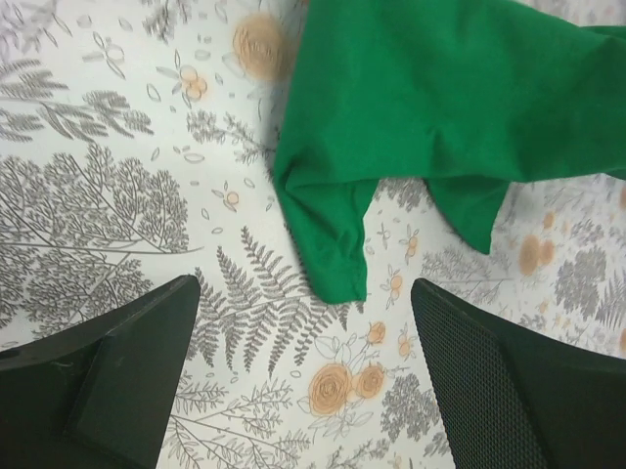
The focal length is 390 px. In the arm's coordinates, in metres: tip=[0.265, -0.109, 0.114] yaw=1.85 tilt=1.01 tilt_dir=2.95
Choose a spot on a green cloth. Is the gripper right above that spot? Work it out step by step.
Green cloth: pixel (472, 97)
Going straight down, the gripper lands at: (211, 265)
Gap right in the image ≈ 0.162 m
Gap up in the image ≈ 0.113 m
Image right, in the arm's axes = (cos(yaw), sin(yaw)) = (cos(1.85), sin(1.85)) = (-0.276, 0.961)
Image up, in the arm's axes = (-sin(yaw), cos(yaw)) = (-0.961, -0.276)
Move = gap right · image right + gap up · image up = 0.162 · (-0.276, 0.961) + 0.113 · (-0.961, -0.276) = (-0.153, 0.124) m
Goal = tip + move = (0.265, -0.109) + (-0.153, 0.124) = (0.112, 0.015) m
Distance to move = √((-0.153)² + 0.124²) = 0.197 m
Lined up (within 0.02 m)? 0.197 ≥ 0.02, so no
